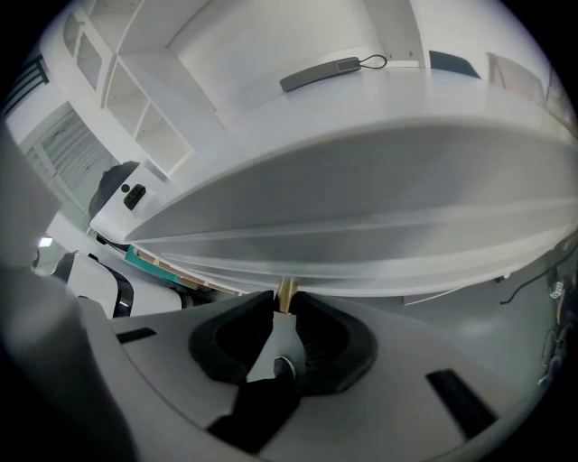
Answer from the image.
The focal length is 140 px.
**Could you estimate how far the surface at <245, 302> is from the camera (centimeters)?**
7.6 cm

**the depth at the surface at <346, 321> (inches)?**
2.4 in

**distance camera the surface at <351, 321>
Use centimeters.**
6.0 cm

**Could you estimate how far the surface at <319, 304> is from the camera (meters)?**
0.077 m

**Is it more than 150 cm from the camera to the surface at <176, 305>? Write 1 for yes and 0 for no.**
0

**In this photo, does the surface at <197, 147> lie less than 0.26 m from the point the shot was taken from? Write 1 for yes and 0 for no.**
0

